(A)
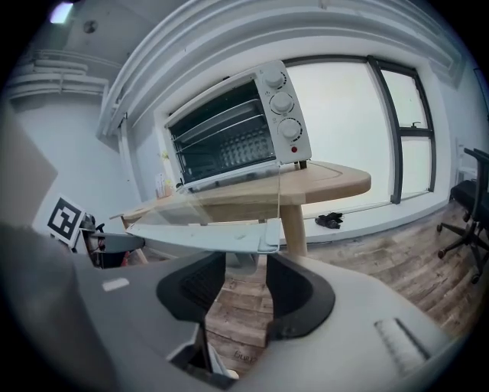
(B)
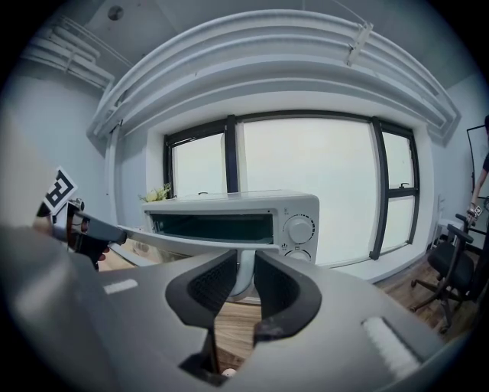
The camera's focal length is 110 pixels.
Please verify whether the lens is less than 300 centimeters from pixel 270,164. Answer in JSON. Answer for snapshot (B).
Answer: {"answer": true}
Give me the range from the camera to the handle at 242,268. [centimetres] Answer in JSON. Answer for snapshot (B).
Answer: {"answer_cm": 9.8}
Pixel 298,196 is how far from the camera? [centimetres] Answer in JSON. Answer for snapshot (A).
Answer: {"answer_cm": 12.3}
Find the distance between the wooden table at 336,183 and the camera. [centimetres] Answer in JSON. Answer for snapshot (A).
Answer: {"answer_cm": 11.2}
